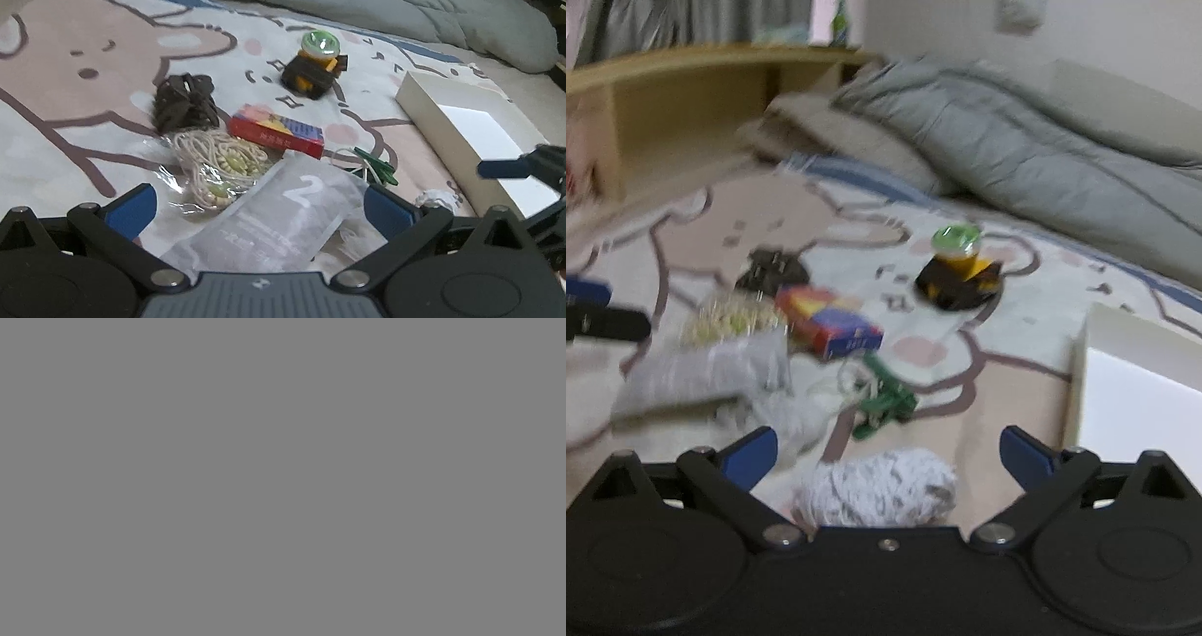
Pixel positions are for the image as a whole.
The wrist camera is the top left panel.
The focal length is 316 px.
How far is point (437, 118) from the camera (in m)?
0.368
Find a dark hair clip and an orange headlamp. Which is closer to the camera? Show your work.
Dark hair clip: pixel (185, 100), depth ~ 28.7 cm
Orange headlamp: pixel (315, 65), depth ~ 40.4 cm
Comparison: 28.7 < 40.4
Closer to the camera: dark hair clip
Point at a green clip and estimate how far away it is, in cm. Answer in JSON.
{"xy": [377, 165], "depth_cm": 29.3}
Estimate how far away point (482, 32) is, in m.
0.859
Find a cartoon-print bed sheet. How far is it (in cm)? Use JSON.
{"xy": [49, 67], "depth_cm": 30.1}
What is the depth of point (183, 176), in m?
0.249
